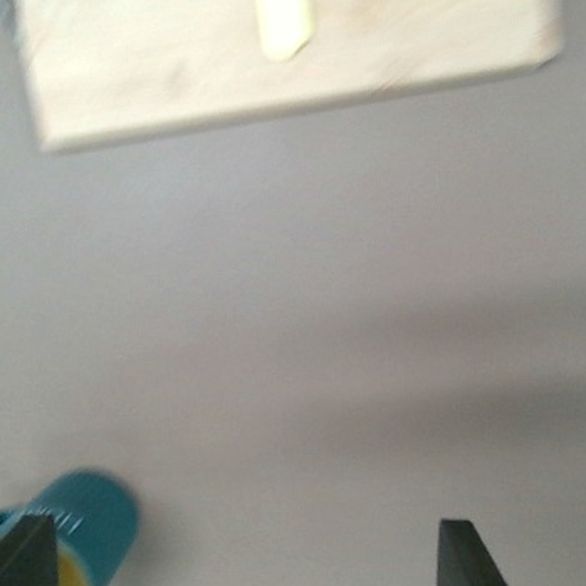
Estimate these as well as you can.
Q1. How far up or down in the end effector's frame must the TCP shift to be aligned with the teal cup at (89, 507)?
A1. 116 millimetres down

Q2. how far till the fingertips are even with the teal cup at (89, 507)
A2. 267 millimetres

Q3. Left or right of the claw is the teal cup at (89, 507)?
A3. left

